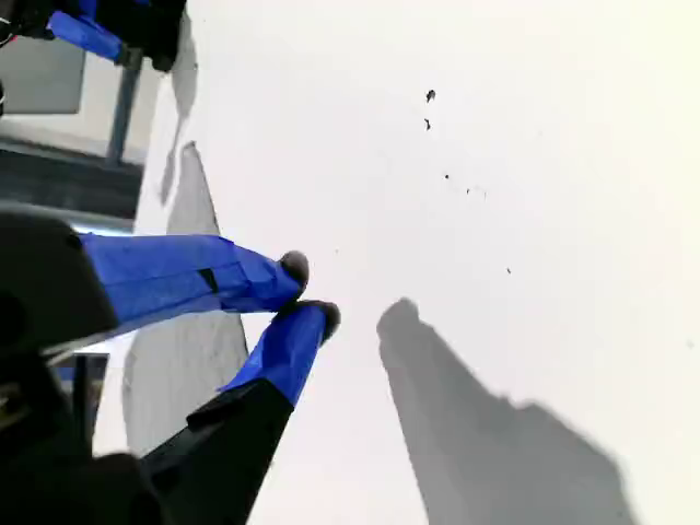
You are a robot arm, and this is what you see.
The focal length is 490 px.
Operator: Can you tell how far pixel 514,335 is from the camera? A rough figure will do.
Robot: 11 cm.
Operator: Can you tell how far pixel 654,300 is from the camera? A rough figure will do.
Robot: 9 cm.
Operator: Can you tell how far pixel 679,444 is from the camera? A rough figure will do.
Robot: 8 cm.
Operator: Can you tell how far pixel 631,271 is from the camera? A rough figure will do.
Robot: 9 cm.
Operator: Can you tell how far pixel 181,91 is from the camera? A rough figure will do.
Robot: 47 cm.
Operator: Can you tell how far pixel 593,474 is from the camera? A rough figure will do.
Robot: 10 cm.
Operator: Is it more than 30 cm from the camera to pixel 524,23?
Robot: No.
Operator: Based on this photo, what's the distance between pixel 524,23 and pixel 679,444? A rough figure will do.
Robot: 10 cm.
